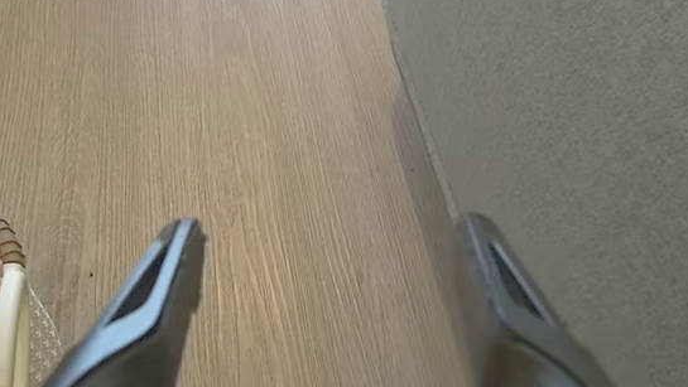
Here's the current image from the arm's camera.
more distant: the spot at pixel (611, 269) or the spot at pixel (650, 39): the spot at pixel (611, 269)
the spot at pixel (458, 90) z-depth: 32 cm
depth diff the spot at pixel (572, 180) - the spot at pixel (681, 217): 5 cm
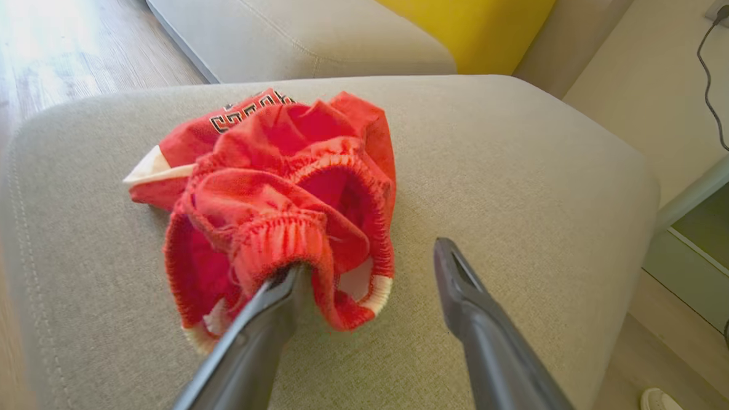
more distant: the spot at pixel (110, 24) or the spot at pixel (157, 282): the spot at pixel (110, 24)
the spot at pixel (178, 355) z-depth: 16 cm
depth diff the spot at pixel (40, 144) - the spot at pixel (152, 313): 7 cm
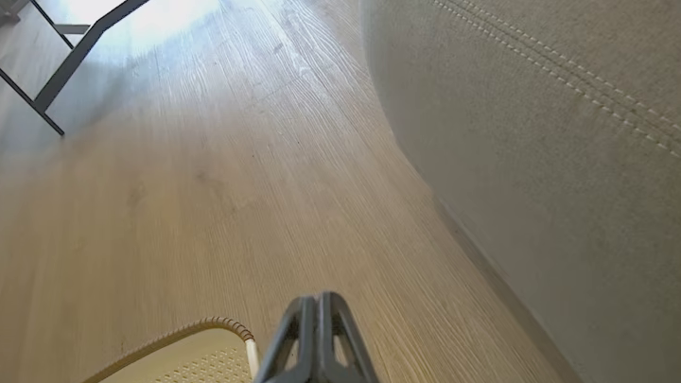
more distant: the spot at pixel (240, 27) or the spot at pixel (21, 60): the spot at pixel (21, 60)
the spot at pixel (184, 117) z-depth: 112 cm
depth diff the spot at pixel (250, 95) - the spot at pixel (551, 220): 79 cm
